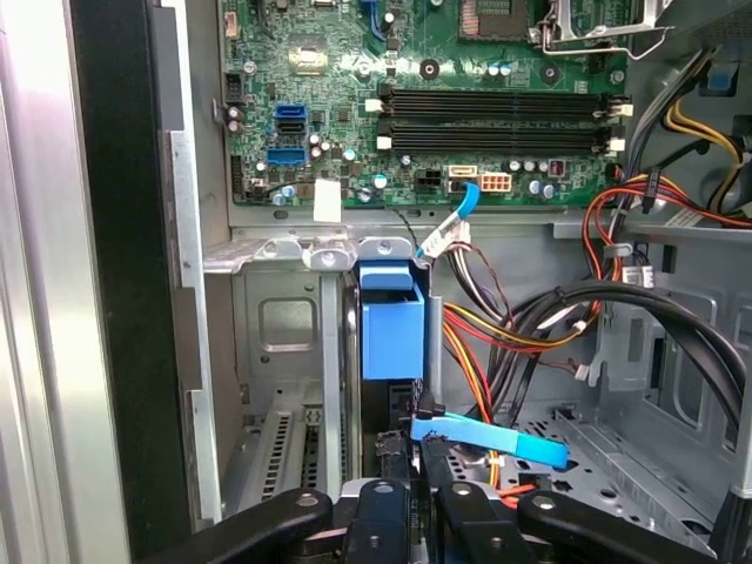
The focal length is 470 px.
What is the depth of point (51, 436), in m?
0.14
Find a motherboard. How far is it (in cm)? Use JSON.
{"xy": [403, 100], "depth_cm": 28.2}
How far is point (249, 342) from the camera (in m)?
0.32
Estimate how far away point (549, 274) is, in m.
0.33
